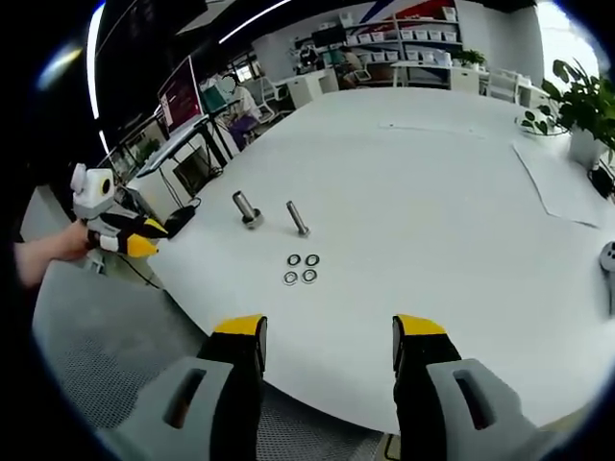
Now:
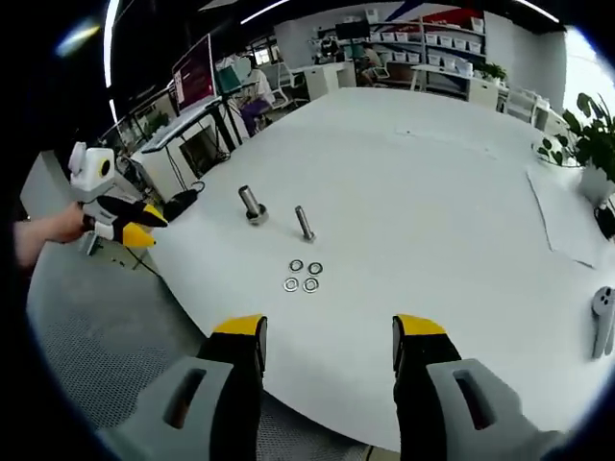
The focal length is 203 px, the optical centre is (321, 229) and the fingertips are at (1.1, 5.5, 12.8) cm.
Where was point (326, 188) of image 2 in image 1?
[316, 187]
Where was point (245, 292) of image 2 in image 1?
[245, 293]
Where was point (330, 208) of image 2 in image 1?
[321, 204]
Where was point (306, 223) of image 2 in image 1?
[299, 219]
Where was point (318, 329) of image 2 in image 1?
[319, 319]
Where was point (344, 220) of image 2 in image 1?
[336, 213]
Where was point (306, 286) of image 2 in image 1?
[305, 278]
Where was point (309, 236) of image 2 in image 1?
[304, 231]
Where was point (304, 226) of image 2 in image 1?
[297, 222]
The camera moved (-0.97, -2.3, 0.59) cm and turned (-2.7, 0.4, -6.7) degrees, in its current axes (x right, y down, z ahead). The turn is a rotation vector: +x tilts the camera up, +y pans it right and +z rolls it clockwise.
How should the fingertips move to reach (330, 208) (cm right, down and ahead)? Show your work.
Same point in image 1: (321, 204)
Lens distortion: small
Corrected for the turn = (321, 204) rotated by (2.7, -0.4, 6.7) degrees = (323, 194)
Disparity in y = 194 - 208 = -14 px
Pixels from centre = 194 - 229 = -35 px
Depth = (focal length * move down - pixels from centre * move ahead) / disparity = (203 * (-2.3) - (-35) * 0.59) / (-14) = (-466.9 - (-20.65)) / (-14) = -446.25 / (-14) = 31.9 cm
Right of the camera = (x - centre x) * depth / focal length = (330 - 321) * 31.9 / 203 = 1.4 cm
Down from the camera = (y - centre y) * depth / focal length = (208 - 229) * 31.9 / 203 = -3.3 cm
Offset = (right, down, depth) - fingertips = (1.4, -3.3, 31.9) - (1.1, 5.5, 12.8) = (0.3, -8.8, 19.1) cm
Would the fingertips close on that exact spot? no
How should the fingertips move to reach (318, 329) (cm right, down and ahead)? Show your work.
Same point in image 1: (319, 319)
Lens distortion: too large to triangulate
Depth: about 20.1 cm
Right of the camera: about -0.3 cm
Down from the camera: about 10.9 cm
Offset = (right, down, depth) - fingertips = (-0.3, 10.9, 20.1) - (1.1, 5.5, 12.8) = (-1.4, 5.4, 7.3) cm
Would the fingertips close on that exact spot? no
